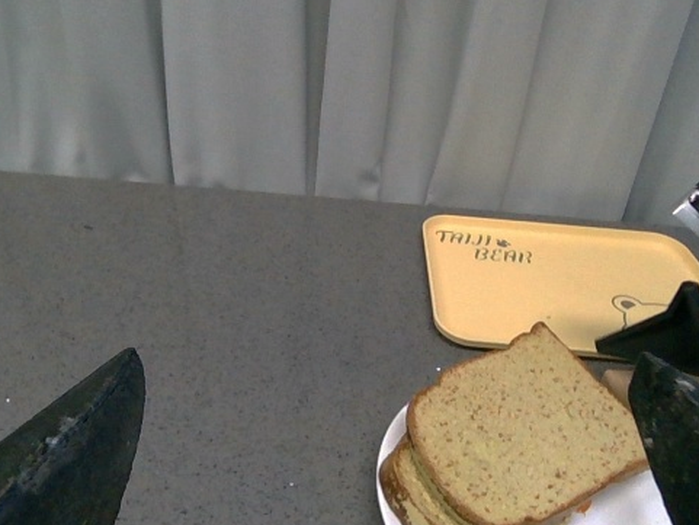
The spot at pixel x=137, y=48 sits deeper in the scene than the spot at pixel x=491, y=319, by 9.4 centimeters.
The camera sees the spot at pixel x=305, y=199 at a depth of 76.0 centimeters.
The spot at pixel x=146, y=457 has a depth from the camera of 40.0 centimeters.
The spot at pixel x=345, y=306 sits 57.0 centimeters from the camera.
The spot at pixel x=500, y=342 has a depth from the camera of 52.4 centimeters.
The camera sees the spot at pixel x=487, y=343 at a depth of 52.4 centimeters.
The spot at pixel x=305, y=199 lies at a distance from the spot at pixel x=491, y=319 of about 30.6 centimeters.
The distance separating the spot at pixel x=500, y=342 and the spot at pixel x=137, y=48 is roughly 51.5 centimeters.
